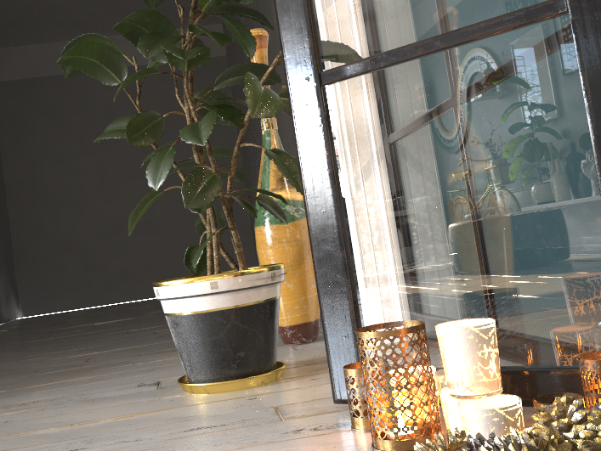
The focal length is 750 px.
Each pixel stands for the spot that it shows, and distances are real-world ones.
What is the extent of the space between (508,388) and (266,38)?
1708mm

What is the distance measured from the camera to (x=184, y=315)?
189 centimetres

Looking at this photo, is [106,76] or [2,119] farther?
[2,119]

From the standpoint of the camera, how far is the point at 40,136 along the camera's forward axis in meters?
8.17

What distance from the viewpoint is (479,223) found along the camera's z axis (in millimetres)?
1340

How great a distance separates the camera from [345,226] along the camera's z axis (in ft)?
4.91

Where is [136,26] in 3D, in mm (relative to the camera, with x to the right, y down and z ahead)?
(-440, -533, 1979)

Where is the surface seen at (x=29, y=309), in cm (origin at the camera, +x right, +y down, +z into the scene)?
(-296, 92, 807)

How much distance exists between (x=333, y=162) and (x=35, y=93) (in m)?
7.46

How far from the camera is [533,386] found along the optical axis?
130 centimetres

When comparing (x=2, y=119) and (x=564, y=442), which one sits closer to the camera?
(x=564, y=442)

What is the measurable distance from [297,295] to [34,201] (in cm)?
630

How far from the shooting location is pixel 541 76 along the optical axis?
1.26 meters

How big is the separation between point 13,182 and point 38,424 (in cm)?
687

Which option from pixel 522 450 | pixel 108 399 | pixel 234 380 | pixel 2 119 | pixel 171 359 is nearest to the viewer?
pixel 522 450

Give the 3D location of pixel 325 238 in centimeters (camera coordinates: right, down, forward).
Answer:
(5, 3, 151)

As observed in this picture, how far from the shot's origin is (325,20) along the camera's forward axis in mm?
1493

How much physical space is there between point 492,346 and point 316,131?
0.64 meters

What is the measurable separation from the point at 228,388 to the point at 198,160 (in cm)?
61

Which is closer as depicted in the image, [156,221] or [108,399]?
[108,399]

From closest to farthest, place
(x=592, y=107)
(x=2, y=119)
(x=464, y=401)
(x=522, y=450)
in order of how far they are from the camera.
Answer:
(x=522, y=450), (x=464, y=401), (x=592, y=107), (x=2, y=119)

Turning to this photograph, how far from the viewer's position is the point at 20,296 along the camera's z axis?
8.06 meters

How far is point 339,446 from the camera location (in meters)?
1.25
